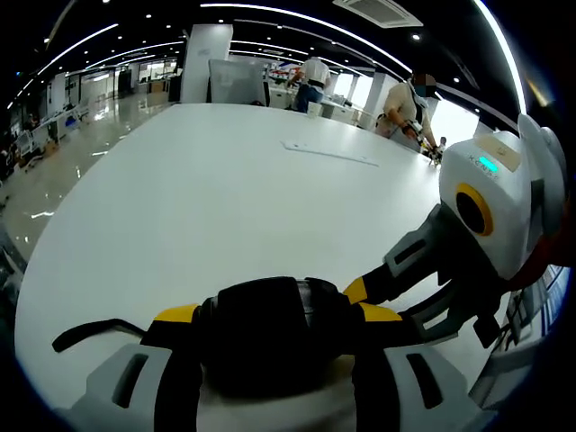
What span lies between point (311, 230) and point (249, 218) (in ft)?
0.264

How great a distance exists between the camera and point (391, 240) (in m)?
0.269

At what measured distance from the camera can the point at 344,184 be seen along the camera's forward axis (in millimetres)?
375

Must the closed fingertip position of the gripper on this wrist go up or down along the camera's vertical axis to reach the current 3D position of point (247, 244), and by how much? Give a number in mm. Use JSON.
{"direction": "up", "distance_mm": 35}

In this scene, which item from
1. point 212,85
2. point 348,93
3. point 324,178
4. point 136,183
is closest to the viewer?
point 136,183

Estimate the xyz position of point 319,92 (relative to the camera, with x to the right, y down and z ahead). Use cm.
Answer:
(46.0, -169.3, 205.4)

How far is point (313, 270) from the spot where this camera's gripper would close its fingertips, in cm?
8.9

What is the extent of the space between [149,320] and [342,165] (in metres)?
0.486

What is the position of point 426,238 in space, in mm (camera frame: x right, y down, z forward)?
(99, 11, 108)

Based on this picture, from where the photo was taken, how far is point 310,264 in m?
0.204

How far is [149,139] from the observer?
0.370 metres

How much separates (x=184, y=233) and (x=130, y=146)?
0.353m

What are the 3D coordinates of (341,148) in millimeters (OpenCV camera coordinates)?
(181, -234, 561)

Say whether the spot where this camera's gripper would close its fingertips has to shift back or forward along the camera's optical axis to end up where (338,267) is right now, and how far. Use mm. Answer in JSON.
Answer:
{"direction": "forward", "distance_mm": 93}

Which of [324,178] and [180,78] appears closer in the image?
[324,178]

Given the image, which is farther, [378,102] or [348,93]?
[348,93]

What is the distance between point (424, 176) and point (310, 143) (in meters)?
0.558

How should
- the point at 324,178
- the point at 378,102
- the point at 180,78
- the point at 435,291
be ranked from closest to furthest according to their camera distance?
1. the point at 435,291
2. the point at 324,178
3. the point at 180,78
4. the point at 378,102

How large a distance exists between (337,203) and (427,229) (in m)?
0.204

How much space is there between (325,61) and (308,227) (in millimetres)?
7099

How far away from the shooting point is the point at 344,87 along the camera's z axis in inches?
197.58

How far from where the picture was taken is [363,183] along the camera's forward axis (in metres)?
0.405

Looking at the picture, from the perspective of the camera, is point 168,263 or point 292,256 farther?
point 292,256

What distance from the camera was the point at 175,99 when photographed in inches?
131.18

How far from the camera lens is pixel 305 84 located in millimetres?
2037

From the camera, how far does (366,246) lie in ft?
0.808

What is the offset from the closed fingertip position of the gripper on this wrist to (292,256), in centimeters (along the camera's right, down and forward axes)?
(0.6, -2.1, 9.2)
